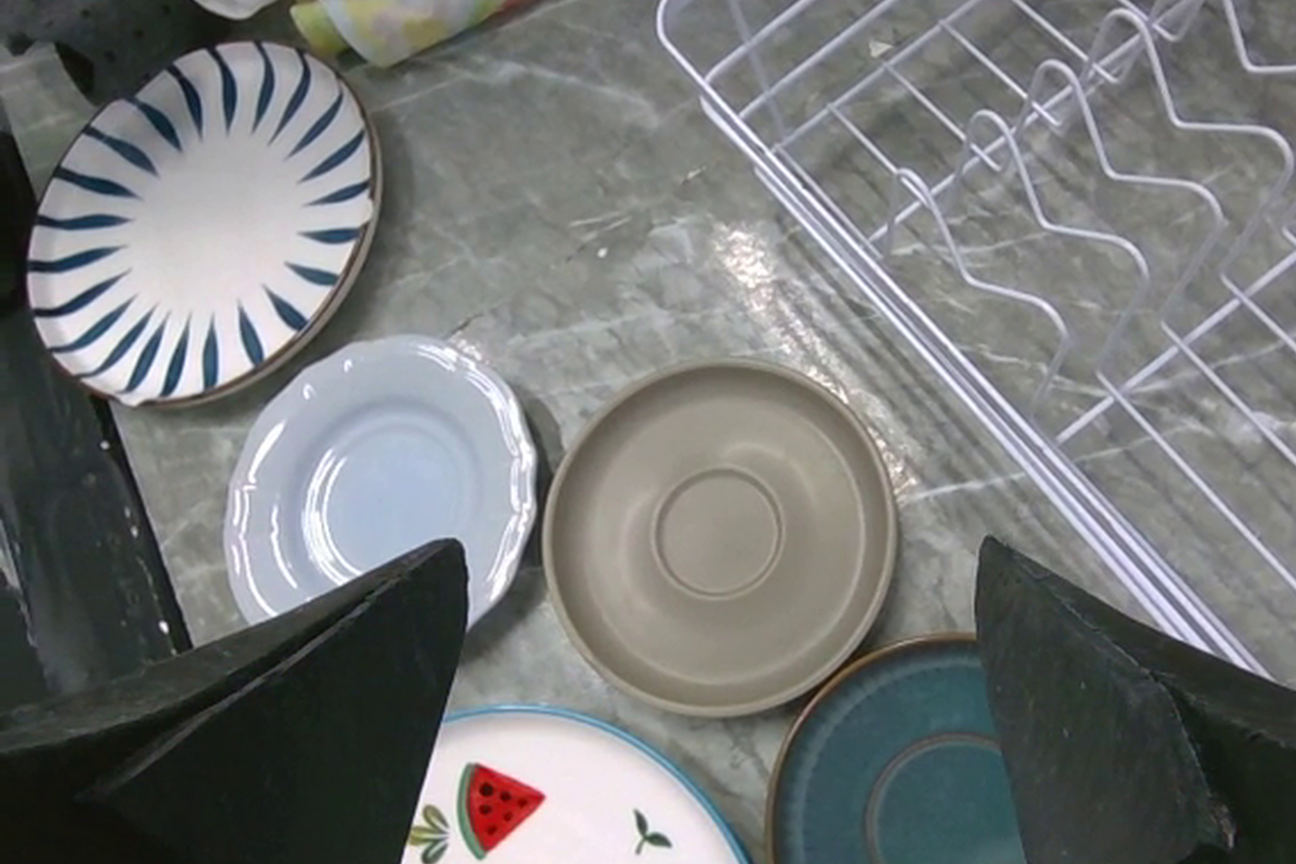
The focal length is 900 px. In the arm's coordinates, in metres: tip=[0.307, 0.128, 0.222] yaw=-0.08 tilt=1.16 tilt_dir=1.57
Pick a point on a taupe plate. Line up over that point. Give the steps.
Taupe plate: pixel (722, 520)
Going straight down, the gripper lands at: (839, 644)
Offset right in the image ≈ -0.048 m
Offset up in the image ≈ 0.050 m
Image right, in the arm's axes = (cos(yaw), sin(yaw)) = (cos(-0.08), sin(-0.08)) = (0.997, -0.080)
Image up, in the arm's axes = (-sin(yaw), cos(yaw)) = (0.080, 0.997)
Move = offset right * image right + offset up * image up = -0.048 * (0.997, -0.080) + 0.050 * (0.080, 0.997) = (-0.044, 0.054) m
Target = tip + move = (0.307, 0.128) + (-0.044, 0.054) = (0.263, 0.182) m
Length of the move = sqrt((-0.044)^2 + 0.054^2) = 0.070 m
Lined up before moving (within 0.02 m)? 0.070 >= 0.02, so no
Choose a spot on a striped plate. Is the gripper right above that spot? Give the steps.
Striped plate: pixel (206, 224)
Going straight down, the gripper lands at: (839, 644)
Offset right in the image ≈ -0.322 m
Offset up in the image ≈ 0.215 m
Image right, in the arm's axes = (cos(yaw), sin(yaw)) = (cos(-0.08), sin(-0.08)) = (0.997, -0.080)
Image up, in the arm's axes = (-sin(yaw), cos(yaw)) = (0.080, 0.997)
Move = offset right * image right + offset up * image up = -0.322 * (0.997, -0.080) + 0.215 * (0.080, 0.997) = (-0.304, 0.240) m
Target = tip + move = (0.307, 0.128) + (-0.304, 0.240) = (0.003, 0.368) m
Length of the move = sqrt((-0.304)^2 + 0.240^2) = 0.387 m
Lined up (within 0.02 m)? 0.387 >= 0.02, so no
